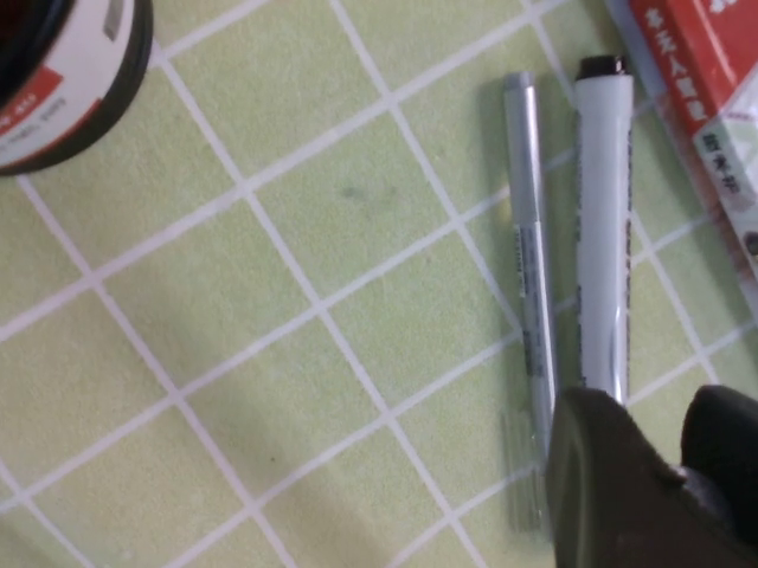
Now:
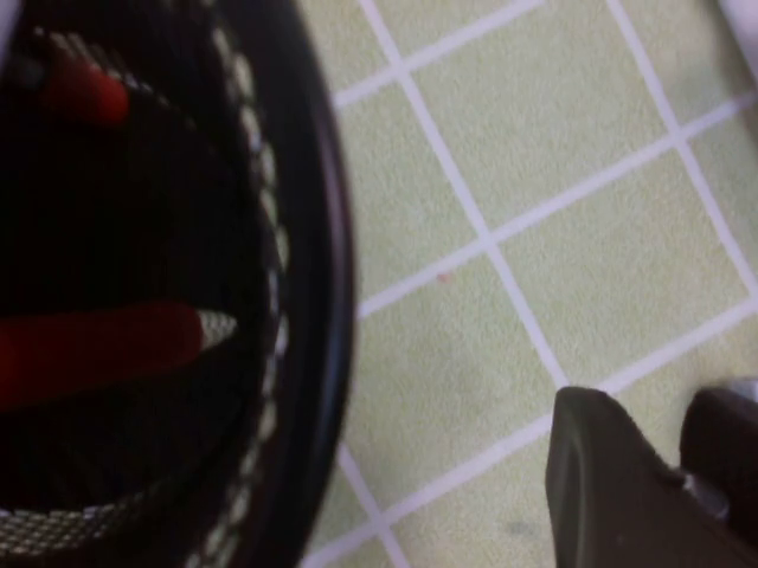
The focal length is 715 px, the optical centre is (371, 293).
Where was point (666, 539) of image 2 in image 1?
on the gripper
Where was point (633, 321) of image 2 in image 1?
[434, 30]
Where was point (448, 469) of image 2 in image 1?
[294, 149]
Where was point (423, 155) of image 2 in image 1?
out of view
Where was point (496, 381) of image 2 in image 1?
[329, 80]
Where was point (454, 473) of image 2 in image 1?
[299, 152]
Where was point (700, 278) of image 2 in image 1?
out of view
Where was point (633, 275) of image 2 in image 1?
out of view
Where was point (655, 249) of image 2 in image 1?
out of view
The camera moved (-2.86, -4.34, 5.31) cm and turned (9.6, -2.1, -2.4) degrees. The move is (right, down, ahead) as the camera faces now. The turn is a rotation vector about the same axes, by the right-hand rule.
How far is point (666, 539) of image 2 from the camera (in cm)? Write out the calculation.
Same point in image 1: it moves with the camera, so can't triangulate
Estimated depth ≈ 6.9 cm
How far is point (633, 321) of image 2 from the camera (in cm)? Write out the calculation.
Same point in image 1: (434, 30)
Lens distortion: small
With the camera's turn undone = (434, 30) rotated by (-9.6, 2.1, 2.4) degrees = (465, 162)
Disparity in x = 465 - 633 = -168 px
Pixels from centre = 465 - 371 = 94 px
Depth = (focal length * move right - pixels from centre * move ahead) / disparity = (715 * (-2.86) - 94 * 5.31) / (-168) = (-2044.9 - 499.14) / (-168) = -2544.04 / (-168) = 15.1 cm
